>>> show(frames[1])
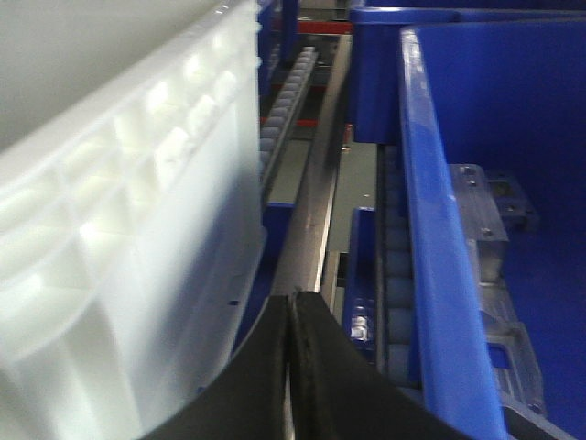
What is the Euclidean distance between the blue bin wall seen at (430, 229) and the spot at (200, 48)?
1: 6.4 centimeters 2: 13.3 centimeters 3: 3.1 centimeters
2
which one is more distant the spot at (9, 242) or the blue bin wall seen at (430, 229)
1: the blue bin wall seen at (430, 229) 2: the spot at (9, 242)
1
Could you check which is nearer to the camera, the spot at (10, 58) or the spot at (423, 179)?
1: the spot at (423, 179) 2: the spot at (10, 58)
1
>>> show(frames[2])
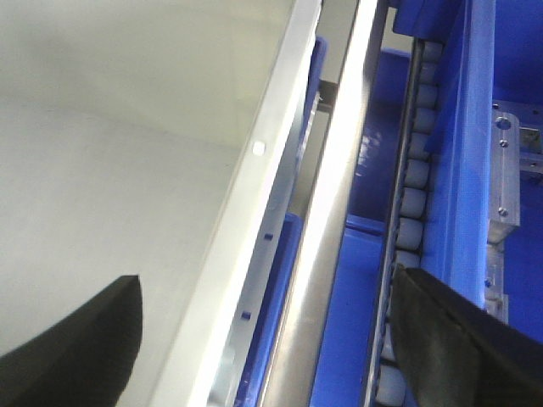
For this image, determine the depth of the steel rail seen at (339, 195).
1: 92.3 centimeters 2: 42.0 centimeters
2
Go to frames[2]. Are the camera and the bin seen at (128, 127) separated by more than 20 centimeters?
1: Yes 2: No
1
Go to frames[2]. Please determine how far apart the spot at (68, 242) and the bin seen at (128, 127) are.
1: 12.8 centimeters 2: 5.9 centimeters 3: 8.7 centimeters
1
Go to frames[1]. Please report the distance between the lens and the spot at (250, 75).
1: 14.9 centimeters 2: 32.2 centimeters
2
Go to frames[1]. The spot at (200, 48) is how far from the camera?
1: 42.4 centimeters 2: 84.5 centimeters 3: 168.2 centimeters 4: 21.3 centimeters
4
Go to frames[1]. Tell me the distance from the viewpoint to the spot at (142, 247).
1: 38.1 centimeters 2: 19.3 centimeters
2
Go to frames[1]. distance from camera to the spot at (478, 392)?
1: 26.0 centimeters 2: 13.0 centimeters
2
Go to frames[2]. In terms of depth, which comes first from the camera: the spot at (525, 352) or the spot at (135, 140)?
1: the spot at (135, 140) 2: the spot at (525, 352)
2
